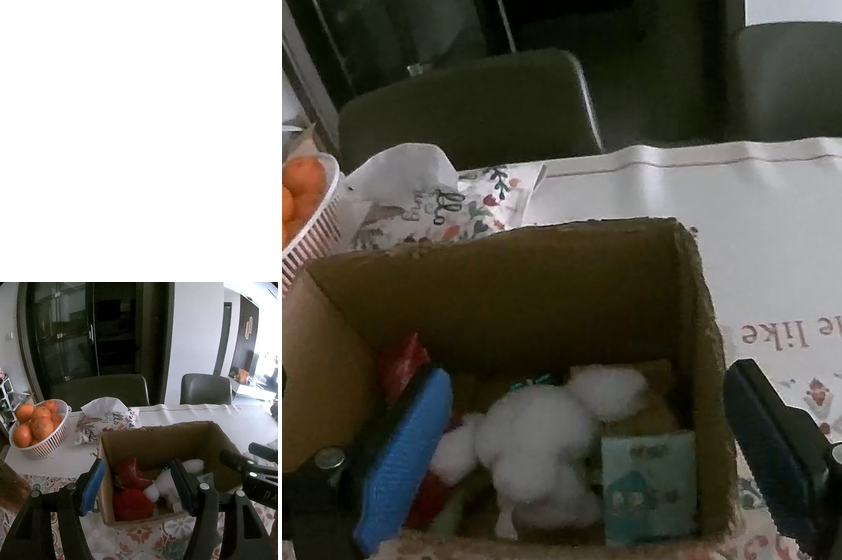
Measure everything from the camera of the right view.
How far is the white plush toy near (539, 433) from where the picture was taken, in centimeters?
22.6 cm.
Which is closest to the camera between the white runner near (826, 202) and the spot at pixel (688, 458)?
The spot at pixel (688, 458).
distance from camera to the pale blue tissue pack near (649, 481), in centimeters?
19.6 cm.
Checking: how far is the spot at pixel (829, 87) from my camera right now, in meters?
0.445 m.
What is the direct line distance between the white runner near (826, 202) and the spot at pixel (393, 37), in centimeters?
145.2 cm.
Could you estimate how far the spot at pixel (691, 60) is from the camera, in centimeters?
133.8 cm.
